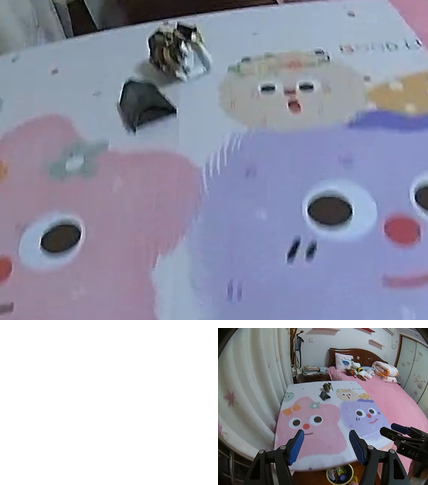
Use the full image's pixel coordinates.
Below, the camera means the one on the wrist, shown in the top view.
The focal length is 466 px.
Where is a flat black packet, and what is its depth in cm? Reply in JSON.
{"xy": [144, 104], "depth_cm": 55.4}
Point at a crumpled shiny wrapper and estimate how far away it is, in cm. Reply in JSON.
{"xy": [177, 45], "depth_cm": 58.1}
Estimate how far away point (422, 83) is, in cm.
50.3
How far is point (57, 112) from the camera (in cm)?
63.8
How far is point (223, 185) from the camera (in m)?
0.47
